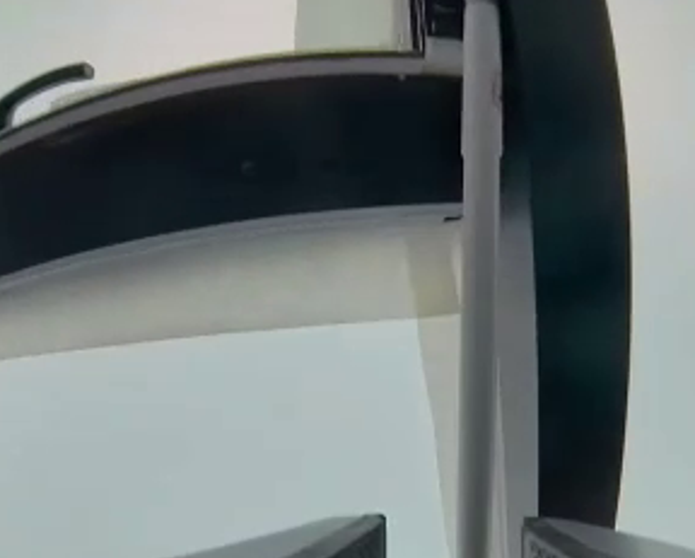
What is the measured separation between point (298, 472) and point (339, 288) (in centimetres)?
17.0

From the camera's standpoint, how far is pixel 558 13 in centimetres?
18.2

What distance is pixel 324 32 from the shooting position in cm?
30.3

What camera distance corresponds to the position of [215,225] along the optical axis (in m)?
0.239

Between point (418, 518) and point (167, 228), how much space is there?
325 millimetres

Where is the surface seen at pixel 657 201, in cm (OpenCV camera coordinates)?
(29.1, -8.9, 27.3)

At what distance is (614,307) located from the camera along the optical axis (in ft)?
0.609

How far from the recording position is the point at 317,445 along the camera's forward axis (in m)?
0.306

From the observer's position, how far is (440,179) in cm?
23.0

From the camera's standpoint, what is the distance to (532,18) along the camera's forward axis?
0.608 ft

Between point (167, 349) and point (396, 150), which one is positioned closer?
point (396, 150)

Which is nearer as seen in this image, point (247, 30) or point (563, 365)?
point (563, 365)

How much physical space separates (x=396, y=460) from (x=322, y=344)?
0.126 m

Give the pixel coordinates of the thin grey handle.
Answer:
(474,339)

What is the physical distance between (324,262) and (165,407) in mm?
188

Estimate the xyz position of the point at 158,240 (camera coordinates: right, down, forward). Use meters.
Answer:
(-0.125, -0.027, 0.245)

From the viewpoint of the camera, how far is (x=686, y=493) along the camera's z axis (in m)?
0.284

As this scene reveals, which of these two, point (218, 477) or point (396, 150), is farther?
point (218, 477)
